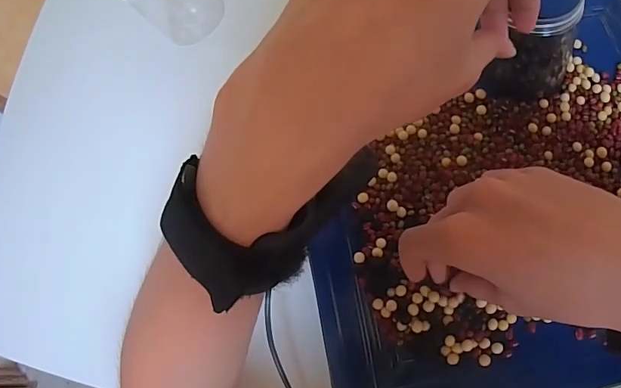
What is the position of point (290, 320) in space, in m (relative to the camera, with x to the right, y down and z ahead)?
(-0.015, 0.090, 0.325)

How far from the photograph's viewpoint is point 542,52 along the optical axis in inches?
10.70

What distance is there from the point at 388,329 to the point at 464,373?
0.183ft

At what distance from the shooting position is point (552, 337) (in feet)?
0.81

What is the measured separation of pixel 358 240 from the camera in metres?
0.30

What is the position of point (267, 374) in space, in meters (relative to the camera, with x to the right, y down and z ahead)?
(-0.031, 0.125, 0.307)

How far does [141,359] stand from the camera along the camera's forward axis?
24.4 cm

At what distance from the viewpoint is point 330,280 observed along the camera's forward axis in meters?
0.30

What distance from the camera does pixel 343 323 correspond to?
0.29 m

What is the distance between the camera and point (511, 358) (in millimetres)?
250

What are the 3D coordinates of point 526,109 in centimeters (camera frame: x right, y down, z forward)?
(14.6, -6.2, 29.3)

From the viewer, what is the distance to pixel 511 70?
282mm

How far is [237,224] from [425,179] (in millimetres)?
175

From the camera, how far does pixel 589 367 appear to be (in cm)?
22.7
